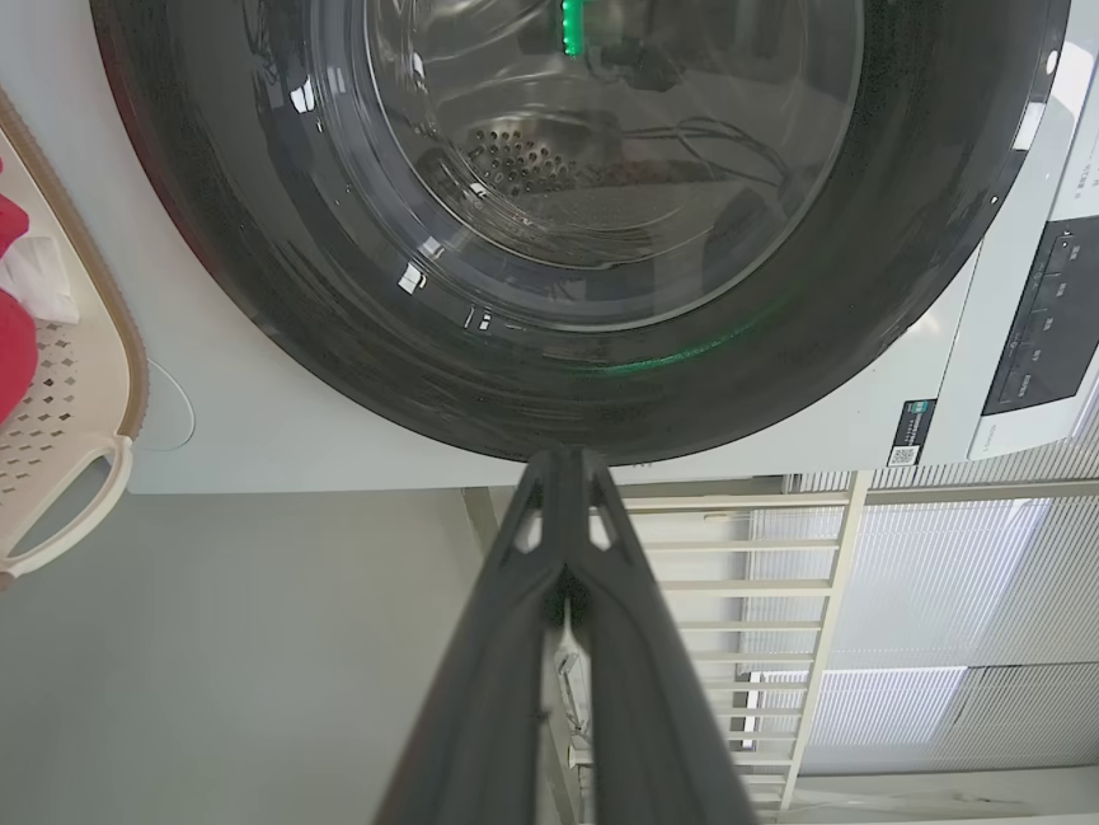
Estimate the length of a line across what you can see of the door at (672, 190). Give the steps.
True span ≈ 46.6 cm
Edges: (156, 190), (1008, 190)
Span in pixels = 1008 − 156 = 852 px
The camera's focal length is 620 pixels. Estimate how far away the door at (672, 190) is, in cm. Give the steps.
Distance = focal length × true span / span in pixels = 620 × 46.6 / 852 = 33.9 cm
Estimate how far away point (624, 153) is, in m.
0.384
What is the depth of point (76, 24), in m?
0.324
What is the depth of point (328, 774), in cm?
90.7
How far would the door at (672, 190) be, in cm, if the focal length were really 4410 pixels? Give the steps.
Distance = focal length × true span / span in pixels = 4410 × 46.6 / 852 = 241.2 cm
